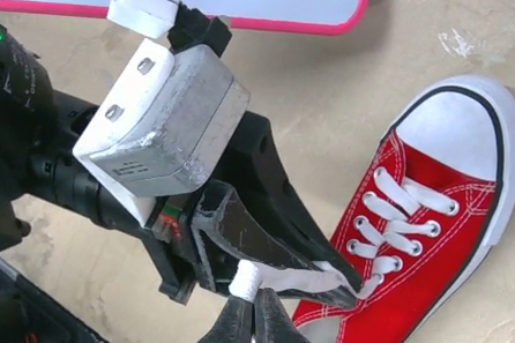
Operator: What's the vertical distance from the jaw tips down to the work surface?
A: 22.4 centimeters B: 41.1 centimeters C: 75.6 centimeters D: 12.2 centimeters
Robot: A
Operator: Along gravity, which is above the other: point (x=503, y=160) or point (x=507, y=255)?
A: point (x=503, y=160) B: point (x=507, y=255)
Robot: A
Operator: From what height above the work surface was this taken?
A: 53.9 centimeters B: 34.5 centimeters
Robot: B
